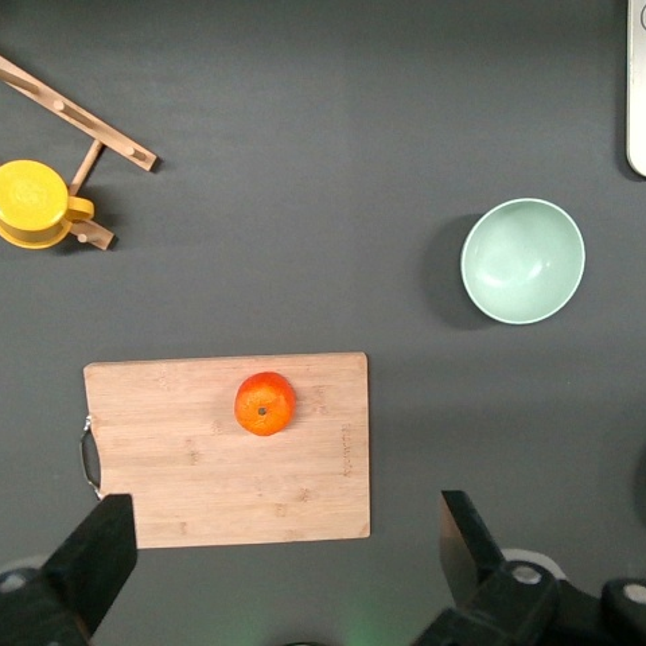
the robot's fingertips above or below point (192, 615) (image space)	above
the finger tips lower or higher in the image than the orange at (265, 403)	lower
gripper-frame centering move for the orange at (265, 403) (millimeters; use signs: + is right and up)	(-51, -53)
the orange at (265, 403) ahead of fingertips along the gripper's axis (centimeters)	39.9
